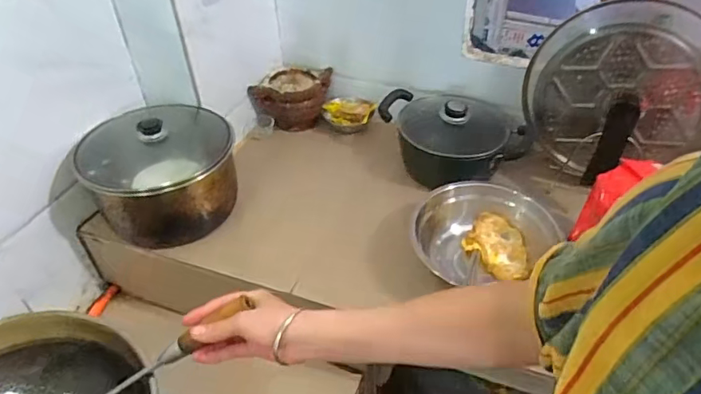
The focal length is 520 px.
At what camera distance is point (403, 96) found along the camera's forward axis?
1.00 m

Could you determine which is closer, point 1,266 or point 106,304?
point 1,266

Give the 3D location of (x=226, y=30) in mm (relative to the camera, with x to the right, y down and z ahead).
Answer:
(-220, -299, 942)

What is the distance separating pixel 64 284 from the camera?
92.2 centimetres

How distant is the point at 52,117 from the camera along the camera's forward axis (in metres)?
0.82

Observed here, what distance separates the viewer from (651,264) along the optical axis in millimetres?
234

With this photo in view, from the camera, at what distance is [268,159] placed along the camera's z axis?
1.08 metres

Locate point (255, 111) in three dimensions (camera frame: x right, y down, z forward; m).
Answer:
(-0.190, -0.174, 1.065)

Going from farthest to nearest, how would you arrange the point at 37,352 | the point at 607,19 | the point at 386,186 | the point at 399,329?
the point at 386,186 > the point at 607,19 > the point at 37,352 > the point at 399,329

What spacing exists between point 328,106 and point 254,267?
407 millimetres

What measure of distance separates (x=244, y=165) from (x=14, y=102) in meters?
0.41

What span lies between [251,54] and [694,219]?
0.96 metres

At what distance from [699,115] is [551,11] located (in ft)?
1.94

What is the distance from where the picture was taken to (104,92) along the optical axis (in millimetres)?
873

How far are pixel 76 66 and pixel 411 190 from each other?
57.2 centimetres

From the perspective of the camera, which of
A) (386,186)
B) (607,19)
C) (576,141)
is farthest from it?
(386,186)

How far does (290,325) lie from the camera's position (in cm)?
55.1

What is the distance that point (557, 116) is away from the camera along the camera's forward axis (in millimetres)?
901

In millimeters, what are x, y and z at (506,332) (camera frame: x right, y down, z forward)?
(146, 126, 481)

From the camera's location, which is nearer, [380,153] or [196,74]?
[196,74]

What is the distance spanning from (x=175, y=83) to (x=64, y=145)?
197 mm

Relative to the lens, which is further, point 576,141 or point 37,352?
point 576,141

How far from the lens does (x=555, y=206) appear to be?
93.0 cm
